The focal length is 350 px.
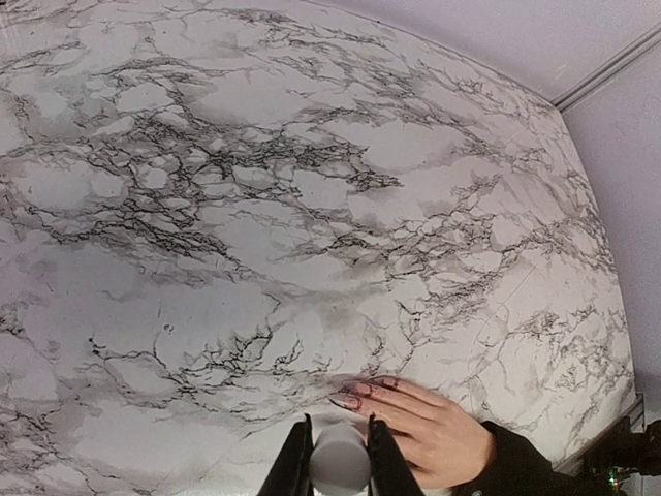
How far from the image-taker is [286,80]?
365 mm

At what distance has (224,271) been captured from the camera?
0.901 ft

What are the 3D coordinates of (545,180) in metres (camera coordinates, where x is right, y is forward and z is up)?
(0.369, 0.533, 0.132)

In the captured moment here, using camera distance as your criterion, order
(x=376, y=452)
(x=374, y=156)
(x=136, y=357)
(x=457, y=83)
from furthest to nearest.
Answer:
(x=457, y=83) > (x=374, y=156) > (x=136, y=357) > (x=376, y=452)

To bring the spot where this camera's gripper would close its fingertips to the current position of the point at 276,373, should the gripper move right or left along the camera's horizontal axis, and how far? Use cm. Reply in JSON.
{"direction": "left", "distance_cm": 5.0}

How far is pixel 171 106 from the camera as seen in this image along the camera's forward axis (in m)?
0.299

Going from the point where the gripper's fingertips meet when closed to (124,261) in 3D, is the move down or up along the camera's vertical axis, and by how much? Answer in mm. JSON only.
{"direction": "up", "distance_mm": 48}

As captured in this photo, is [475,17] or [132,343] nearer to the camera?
[132,343]

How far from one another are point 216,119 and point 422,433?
34.8 centimetres

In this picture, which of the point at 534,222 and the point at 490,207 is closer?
the point at 490,207

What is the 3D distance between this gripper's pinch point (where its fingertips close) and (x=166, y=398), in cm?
19.3

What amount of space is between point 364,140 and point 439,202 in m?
0.114

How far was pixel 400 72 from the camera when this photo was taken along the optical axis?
0.454m

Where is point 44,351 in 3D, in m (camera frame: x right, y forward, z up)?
(-0.223, 0.195, -0.074)

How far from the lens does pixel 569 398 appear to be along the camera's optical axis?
1.310 feet

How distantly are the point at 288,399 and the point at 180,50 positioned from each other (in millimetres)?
380

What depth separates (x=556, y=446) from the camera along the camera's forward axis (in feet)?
1.190

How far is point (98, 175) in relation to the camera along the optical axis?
0.252 metres

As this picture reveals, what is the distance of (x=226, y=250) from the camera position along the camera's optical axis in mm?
281

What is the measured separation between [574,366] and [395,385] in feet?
1.101

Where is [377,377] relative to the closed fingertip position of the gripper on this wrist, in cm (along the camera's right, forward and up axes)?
(3.5, 20.5, -5.6)

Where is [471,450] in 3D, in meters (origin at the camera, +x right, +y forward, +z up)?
(0.124, 0.271, -0.179)

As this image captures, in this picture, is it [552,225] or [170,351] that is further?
[552,225]

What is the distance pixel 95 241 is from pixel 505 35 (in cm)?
74.0

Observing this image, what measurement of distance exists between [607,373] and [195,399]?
0.634 meters

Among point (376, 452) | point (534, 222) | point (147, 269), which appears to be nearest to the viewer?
point (376, 452)

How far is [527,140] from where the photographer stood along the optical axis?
0.551 metres
